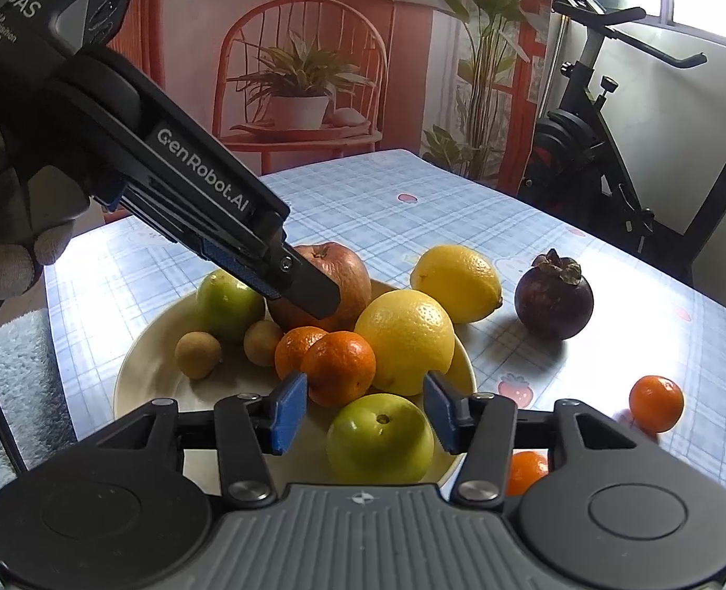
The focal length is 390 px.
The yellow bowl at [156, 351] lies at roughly 20 cm from the camera.
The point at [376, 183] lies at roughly 49 cm from the camera.
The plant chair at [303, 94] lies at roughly 81 cm from the camera.
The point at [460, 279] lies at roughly 24 cm from the camera.
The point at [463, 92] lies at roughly 91 cm from the camera.
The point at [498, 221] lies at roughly 43 cm from the camera.
